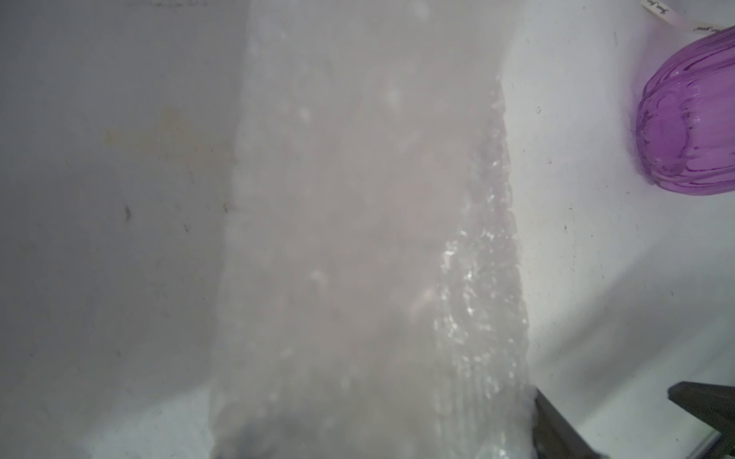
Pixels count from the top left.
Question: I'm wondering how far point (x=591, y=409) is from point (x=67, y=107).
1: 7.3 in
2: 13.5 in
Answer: 2

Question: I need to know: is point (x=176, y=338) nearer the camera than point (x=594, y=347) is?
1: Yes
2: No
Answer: 1

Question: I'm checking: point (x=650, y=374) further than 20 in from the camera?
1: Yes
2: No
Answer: 2

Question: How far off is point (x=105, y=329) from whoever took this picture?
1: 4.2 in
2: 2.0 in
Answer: 1

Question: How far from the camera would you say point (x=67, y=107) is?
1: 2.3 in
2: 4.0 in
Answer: 2

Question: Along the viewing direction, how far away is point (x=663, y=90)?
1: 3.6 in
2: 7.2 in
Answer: 2

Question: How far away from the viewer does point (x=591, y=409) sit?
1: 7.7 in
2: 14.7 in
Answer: 1

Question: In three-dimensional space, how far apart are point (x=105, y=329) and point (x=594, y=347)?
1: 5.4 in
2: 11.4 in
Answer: 2

